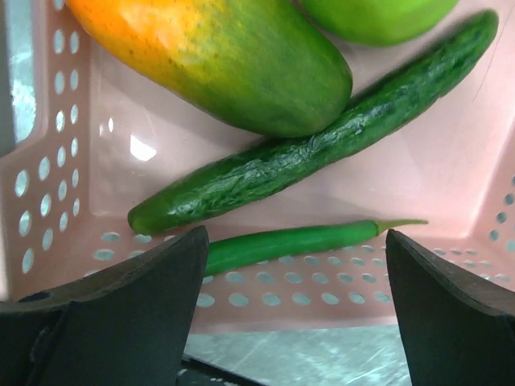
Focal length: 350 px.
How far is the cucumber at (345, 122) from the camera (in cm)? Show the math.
Physical span ≈ 21.7 cm
Edges: (146, 234), (493, 40)
Span in the image = √((493 − 146)² + (234 − 40)²) = 398 px
Depth = focal length × physical span / span in the image = 350 × 21.7 / 398 = 19.1 cm
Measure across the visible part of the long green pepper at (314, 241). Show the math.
Physical span ≈ 1.5 cm
Edges: (311, 226), (316, 252)
Span in the image = √((316 − 311)² + (252 − 226)²) = 26 px
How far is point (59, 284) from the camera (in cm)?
14.2
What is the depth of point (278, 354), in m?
0.271
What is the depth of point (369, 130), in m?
0.186
